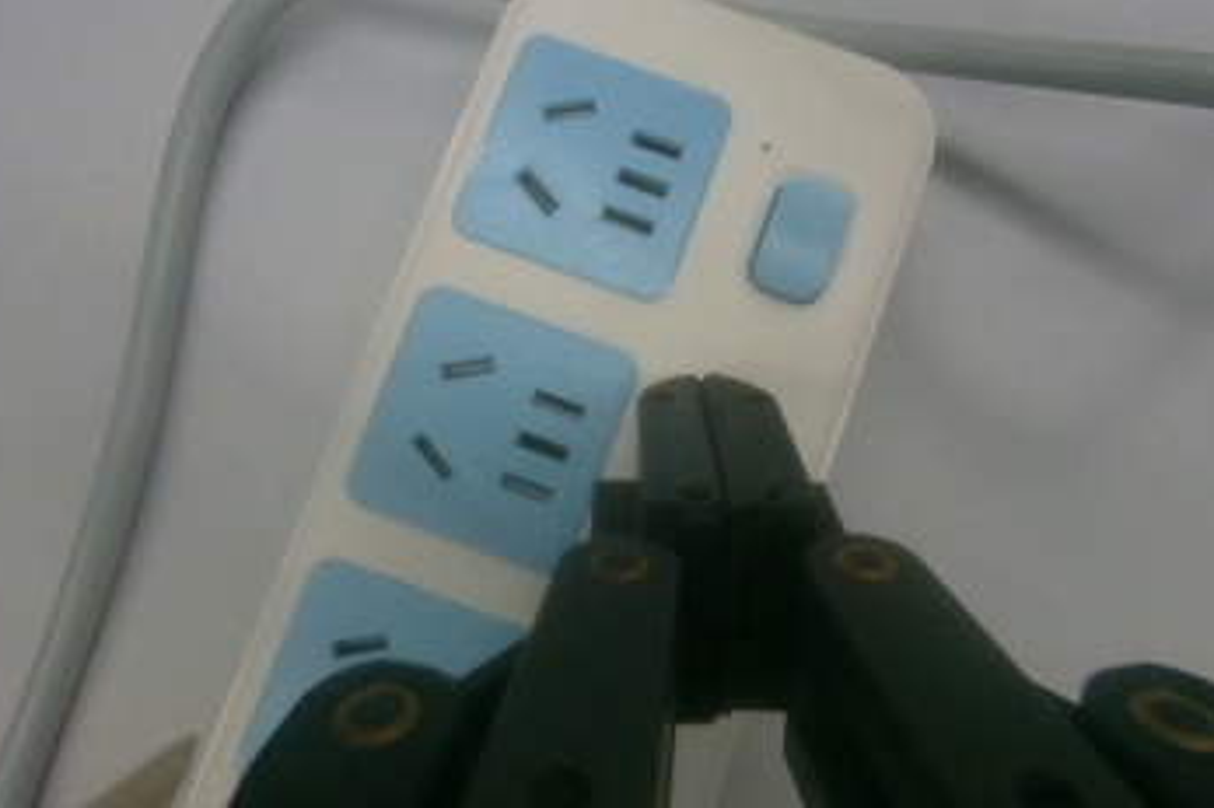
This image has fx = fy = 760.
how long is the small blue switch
19 mm.
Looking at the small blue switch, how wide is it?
12 mm.
